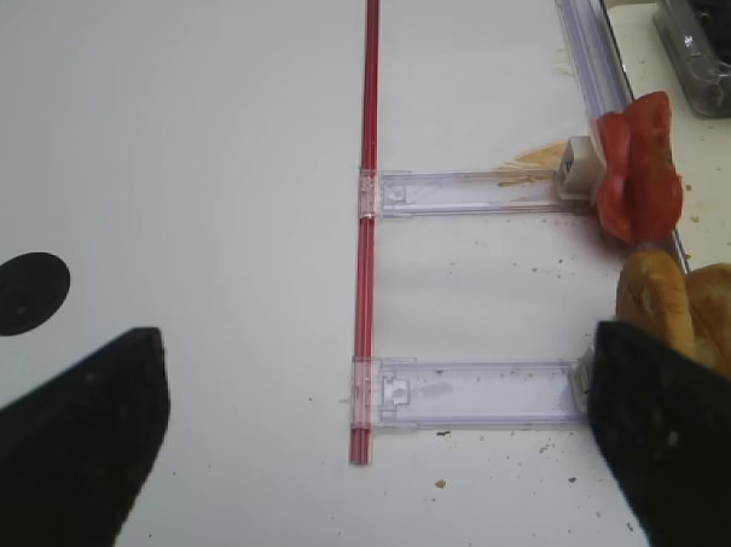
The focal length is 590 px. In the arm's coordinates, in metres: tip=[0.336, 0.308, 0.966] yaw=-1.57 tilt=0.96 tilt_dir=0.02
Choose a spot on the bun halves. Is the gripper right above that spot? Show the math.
Bun halves: at (683, 312)
Where the gripper would land: (387, 520)
Gap right in the picture ≈ 0.127 m
Gap up in the picture ≈ 0.065 m
Picture right, in the arm's axes = (cos(yaw), sin(yaw)) = (cos(-1.57), sin(-1.57)) = (0.001, -1.000)
Picture up, in the arm's axes = (-sin(yaw), cos(yaw)) = (1.000, 0.001)
Move = gap right × picture right + gap up × picture up = 0.127 × (0.001, -1.000) + 0.065 × (1.000, 0.001) = (0.065, -0.127) m
Target = tip + move = (0.336, 0.308) + (0.065, -0.127) = (0.401, 0.181) m
Distance to move = √(0.065² + (-0.127)²) = 0.143 m
Lined up (within 0.02 m)? 0.143 ≥ 0.02, so no
